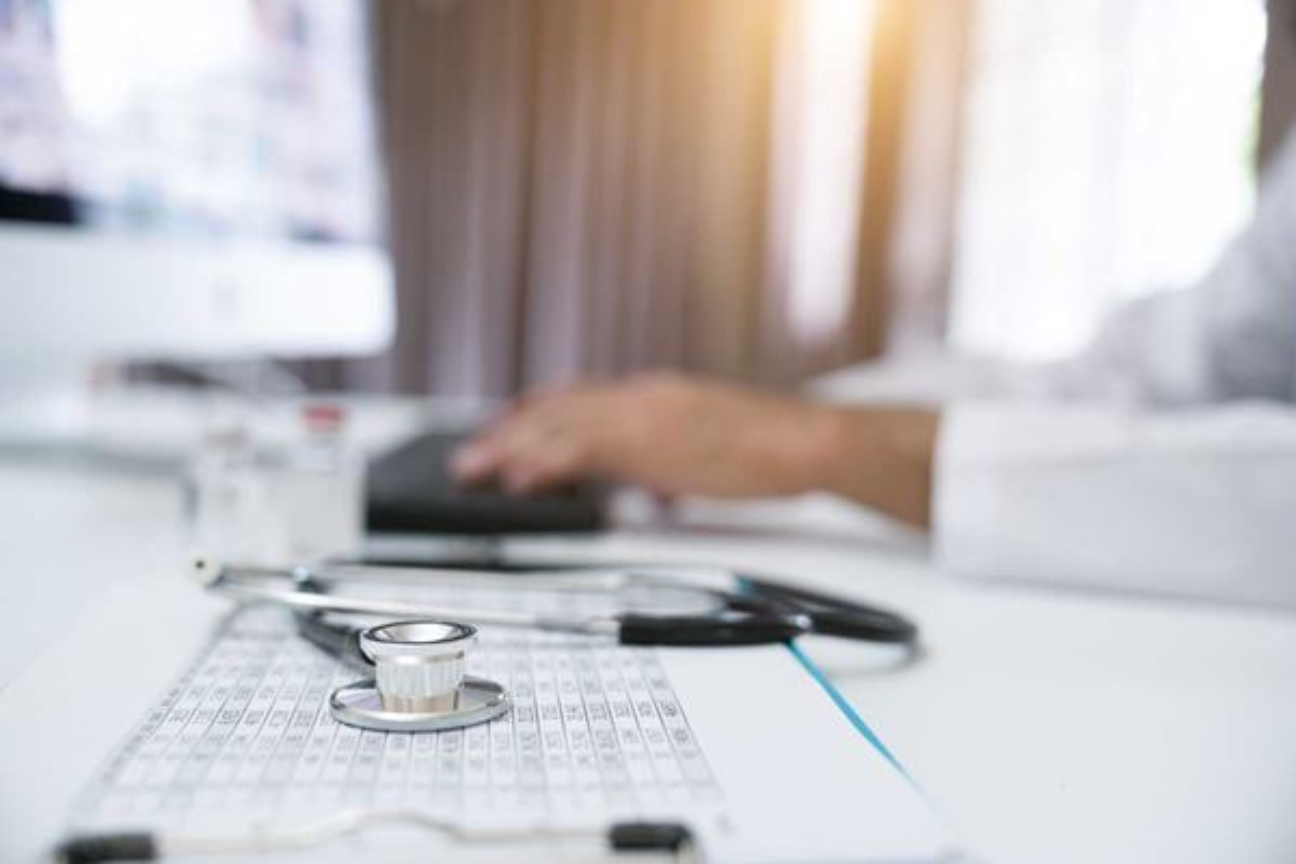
1. Determine the length of the small glass vial at pixel column 318, row 489. Answer in a sentence.
I'd guess 6.4 cm.
2. how long is the thing, the stethoscope chest piece
Answer in a sentence.
My estimate is 4.3 cm.
